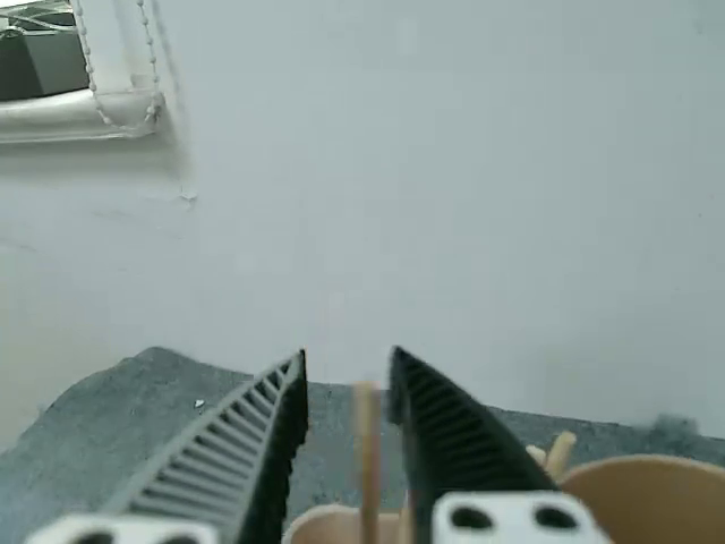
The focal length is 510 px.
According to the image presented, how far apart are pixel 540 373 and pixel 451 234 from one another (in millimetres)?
139

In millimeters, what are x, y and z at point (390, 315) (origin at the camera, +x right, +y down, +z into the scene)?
(25, 33, 429)

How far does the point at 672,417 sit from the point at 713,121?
0.225 m

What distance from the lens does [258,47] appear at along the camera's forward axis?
1.162 ft

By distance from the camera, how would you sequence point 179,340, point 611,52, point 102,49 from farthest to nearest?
point 179,340 > point 102,49 > point 611,52

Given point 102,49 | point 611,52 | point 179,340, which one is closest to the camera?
point 611,52

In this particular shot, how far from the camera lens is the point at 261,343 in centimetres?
49.1

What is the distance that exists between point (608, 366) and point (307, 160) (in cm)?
27.7

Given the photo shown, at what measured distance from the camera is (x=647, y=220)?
0.333 metres

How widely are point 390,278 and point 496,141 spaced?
134mm

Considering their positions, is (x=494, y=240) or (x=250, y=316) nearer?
(x=494, y=240)

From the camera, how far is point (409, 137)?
13.91 inches

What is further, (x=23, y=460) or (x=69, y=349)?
(x=69, y=349)

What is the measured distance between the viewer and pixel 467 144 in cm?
34.4

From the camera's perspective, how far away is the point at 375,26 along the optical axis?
1.071ft

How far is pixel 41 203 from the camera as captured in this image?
0.485m

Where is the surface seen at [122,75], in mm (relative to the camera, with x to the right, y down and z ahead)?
(-178, -151, 386)

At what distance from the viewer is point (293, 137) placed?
378 millimetres

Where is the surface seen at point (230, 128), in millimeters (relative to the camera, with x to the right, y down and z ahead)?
(-99, -112, 391)

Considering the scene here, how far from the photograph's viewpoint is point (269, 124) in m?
0.379

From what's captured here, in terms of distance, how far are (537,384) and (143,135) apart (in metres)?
0.377

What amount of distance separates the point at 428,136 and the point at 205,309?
27.2 cm
